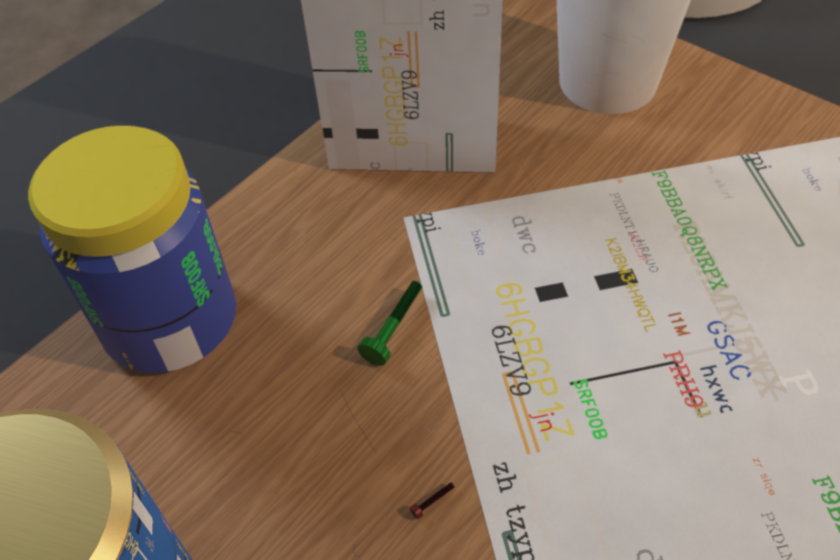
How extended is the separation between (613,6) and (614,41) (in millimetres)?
22

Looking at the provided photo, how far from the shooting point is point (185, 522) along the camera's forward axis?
0.350m

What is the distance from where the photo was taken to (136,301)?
345 mm

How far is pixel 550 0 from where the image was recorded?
21.51 inches

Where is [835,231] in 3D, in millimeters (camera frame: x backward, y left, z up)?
(-427, -198, 23)

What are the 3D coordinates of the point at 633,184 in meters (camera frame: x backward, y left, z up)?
(-0.450, -0.108, 0.048)

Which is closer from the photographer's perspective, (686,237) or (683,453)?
(683,453)

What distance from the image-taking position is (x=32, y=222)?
1.480ft

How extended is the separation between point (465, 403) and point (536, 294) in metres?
0.066

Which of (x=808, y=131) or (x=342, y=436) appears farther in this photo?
(x=808, y=131)

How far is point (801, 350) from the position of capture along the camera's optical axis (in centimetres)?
38.7

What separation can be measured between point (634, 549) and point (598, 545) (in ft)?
0.044

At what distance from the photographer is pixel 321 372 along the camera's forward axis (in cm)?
39.0

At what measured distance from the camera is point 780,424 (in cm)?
36.6

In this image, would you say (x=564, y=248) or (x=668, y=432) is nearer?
(x=668, y=432)

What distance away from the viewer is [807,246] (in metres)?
0.422

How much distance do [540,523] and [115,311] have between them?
185 millimetres

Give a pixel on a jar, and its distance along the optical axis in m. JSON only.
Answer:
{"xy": [135, 247], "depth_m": 0.327}
